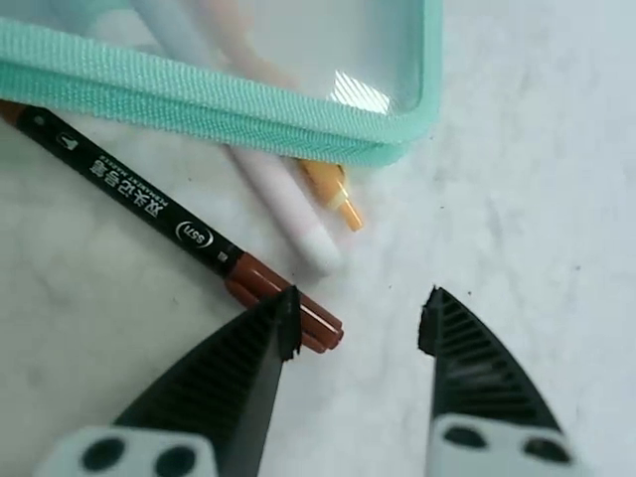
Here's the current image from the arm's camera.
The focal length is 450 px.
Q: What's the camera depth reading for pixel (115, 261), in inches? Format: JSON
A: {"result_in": 5.4}
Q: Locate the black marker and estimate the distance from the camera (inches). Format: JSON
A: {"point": [130, 190], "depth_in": 5.3}
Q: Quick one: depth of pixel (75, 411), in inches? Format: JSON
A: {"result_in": 5.0}
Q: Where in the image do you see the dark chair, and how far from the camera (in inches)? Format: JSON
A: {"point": null, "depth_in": null}
